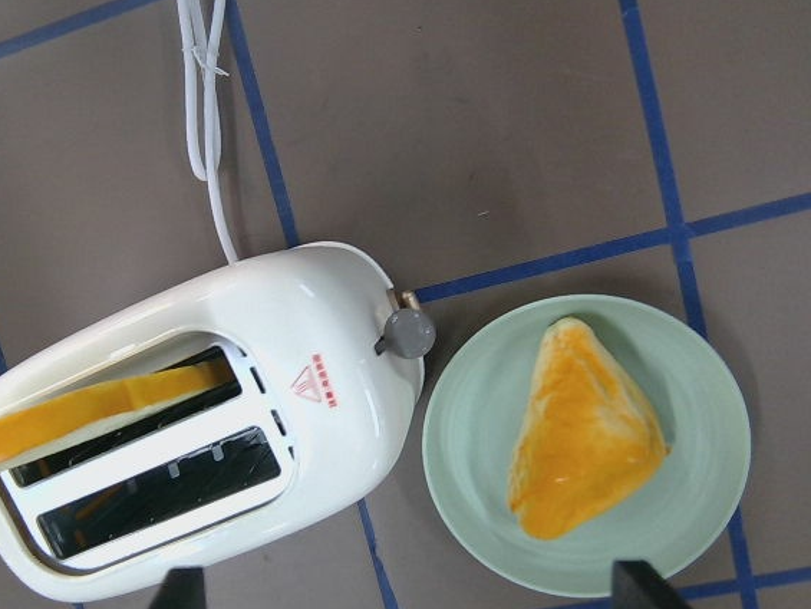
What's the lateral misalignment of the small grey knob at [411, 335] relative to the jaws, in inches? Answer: right: 0.6 in
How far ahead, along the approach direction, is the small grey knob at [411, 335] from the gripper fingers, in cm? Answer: 15.8 cm
